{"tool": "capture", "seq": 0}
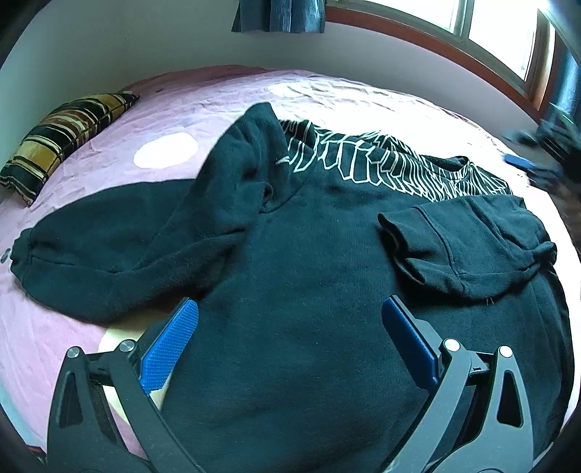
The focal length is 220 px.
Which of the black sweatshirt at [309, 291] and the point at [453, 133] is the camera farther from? the point at [453, 133]
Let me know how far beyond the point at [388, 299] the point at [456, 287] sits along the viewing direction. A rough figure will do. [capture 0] Depth difference is 5 cm.
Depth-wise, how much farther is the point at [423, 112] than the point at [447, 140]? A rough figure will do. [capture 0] It's 8 cm farther away.
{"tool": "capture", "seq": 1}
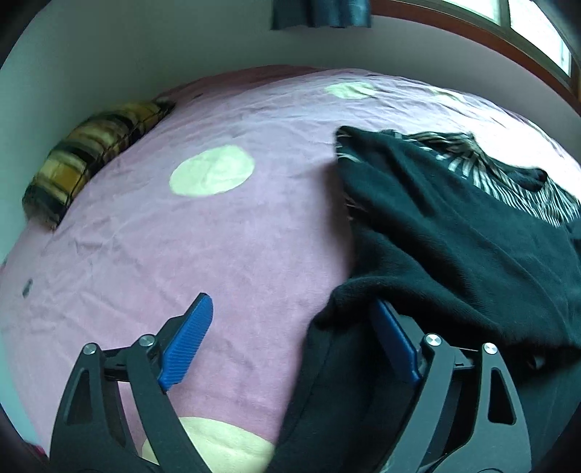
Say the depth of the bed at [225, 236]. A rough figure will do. About 17 cm from the camera.
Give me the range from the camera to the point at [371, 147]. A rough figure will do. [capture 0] About 26 cm from the camera.
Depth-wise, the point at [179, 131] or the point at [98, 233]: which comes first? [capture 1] That's the point at [98, 233].
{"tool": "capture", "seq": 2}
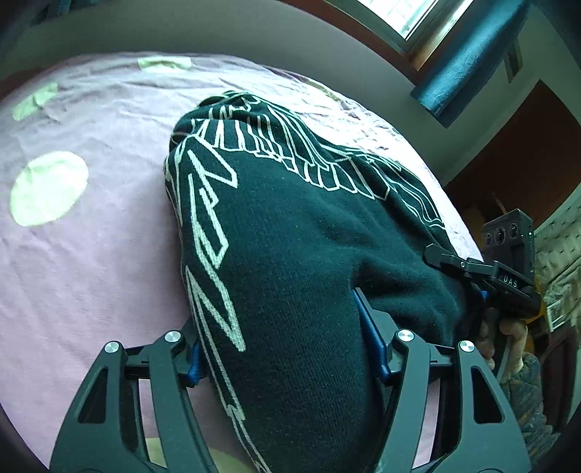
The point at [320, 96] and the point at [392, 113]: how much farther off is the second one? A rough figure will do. My estimate is 39 cm.
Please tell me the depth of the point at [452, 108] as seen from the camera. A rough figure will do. Its depth is about 71 cm.
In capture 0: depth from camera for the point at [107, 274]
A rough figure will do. Roughly 14 cm.
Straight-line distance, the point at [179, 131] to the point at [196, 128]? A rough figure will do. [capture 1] About 4 cm apart.
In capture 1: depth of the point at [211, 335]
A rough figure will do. Close to 12 cm.
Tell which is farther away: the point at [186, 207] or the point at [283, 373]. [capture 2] I'd go with the point at [186, 207].
